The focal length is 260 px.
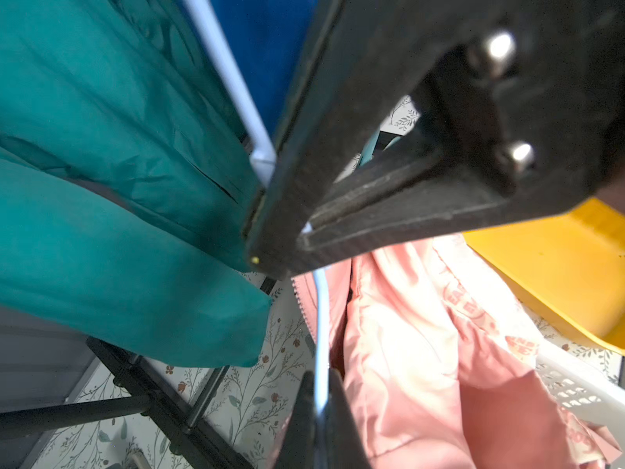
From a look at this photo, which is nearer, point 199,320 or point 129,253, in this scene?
point 129,253

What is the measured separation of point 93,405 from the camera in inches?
13.14

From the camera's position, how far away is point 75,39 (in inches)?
5.58

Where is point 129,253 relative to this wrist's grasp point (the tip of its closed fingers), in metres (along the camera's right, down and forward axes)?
(-0.089, -0.042, 0.032)

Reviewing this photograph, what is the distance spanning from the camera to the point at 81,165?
0.150 meters

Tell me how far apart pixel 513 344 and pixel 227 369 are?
0.378 m

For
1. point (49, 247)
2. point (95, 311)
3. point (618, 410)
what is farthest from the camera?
point (618, 410)

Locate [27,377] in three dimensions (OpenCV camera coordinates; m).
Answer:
(-0.484, 0.227, 0.458)

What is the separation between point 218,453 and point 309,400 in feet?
1.288

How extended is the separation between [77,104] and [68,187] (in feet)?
0.164

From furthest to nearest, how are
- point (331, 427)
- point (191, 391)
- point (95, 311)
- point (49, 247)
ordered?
point (191, 391) > point (95, 311) > point (49, 247) > point (331, 427)

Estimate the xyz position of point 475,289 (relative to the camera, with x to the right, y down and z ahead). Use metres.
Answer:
(0.110, 0.034, 0.174)

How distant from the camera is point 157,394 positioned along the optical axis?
0.416 meters

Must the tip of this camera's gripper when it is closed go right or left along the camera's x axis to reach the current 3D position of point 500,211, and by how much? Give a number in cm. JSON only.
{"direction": "right", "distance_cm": 4.1}

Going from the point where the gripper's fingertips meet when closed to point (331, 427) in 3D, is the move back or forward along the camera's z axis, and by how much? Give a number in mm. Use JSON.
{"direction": "back", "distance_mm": 27}

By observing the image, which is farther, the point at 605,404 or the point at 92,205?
the point at 605,404

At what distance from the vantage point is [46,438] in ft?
1.600

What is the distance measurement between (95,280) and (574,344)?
48.4cm

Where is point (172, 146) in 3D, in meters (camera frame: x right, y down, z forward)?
(-0.103, -0.061, 0.197)

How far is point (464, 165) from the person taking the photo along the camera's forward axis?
0.062 meters

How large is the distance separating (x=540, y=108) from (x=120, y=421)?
63.0 centimetres

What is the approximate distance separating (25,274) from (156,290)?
1.80 inches

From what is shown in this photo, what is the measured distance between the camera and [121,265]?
0.412ft

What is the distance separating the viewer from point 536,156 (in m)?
0.048

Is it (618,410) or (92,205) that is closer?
(92,205)

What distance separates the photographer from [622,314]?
317 mm

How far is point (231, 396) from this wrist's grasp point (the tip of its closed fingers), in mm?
392
